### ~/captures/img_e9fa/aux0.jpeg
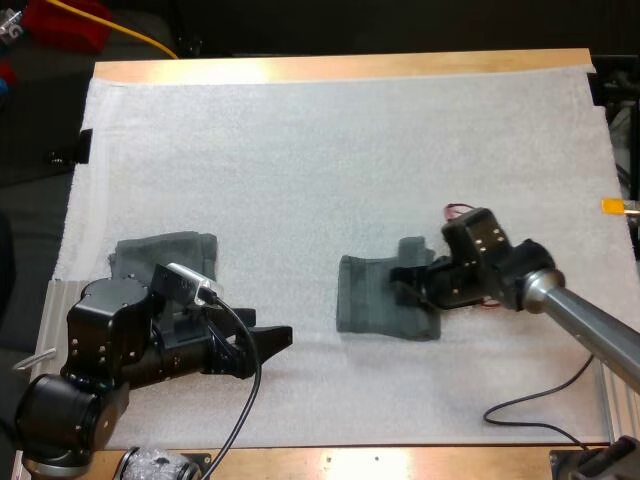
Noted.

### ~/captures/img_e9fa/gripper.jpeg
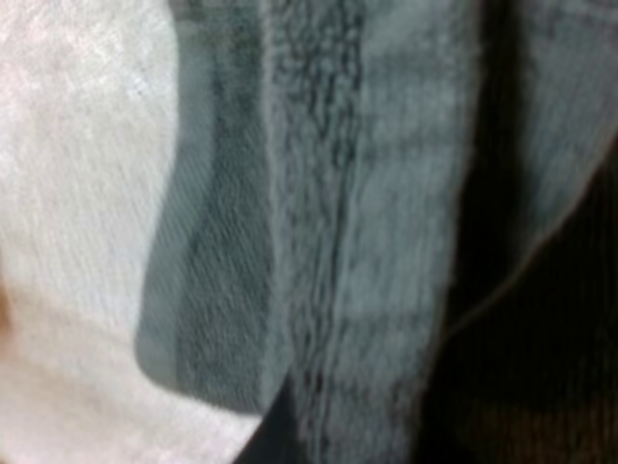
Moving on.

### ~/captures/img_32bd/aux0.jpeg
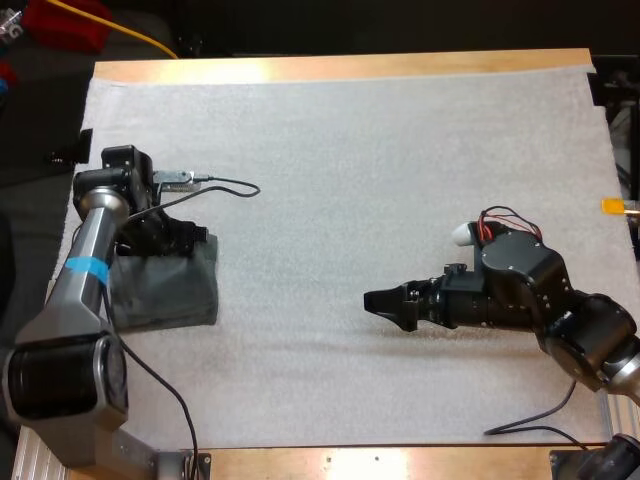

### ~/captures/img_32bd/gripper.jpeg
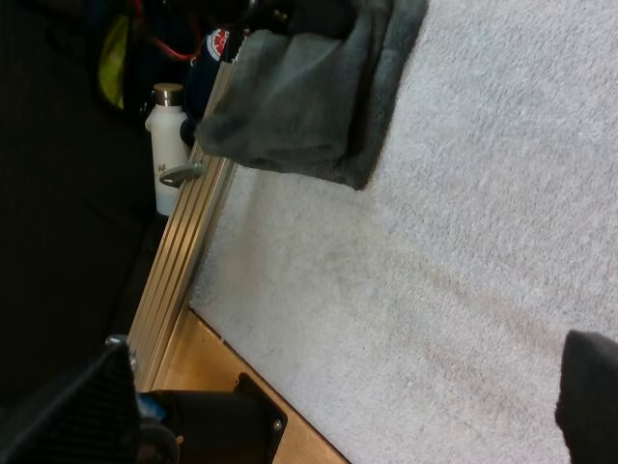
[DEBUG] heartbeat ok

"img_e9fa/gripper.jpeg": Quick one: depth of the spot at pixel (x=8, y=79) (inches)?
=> 11.0 inches
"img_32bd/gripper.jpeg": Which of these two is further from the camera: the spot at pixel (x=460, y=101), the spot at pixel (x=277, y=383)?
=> The spot at pixel (x=277, y=383)
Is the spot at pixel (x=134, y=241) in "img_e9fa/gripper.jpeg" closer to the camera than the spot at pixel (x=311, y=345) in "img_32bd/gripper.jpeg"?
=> Yes
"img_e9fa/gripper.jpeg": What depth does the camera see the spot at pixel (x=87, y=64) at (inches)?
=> 9.4 inches
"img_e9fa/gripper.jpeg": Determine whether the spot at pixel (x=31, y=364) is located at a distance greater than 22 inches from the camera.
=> No
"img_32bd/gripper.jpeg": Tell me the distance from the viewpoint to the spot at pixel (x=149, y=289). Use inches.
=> 31.7 inches
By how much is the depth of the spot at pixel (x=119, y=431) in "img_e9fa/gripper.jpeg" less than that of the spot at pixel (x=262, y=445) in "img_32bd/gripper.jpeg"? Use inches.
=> 7.4 inches
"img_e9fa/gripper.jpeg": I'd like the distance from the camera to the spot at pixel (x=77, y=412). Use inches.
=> 13.7 inches
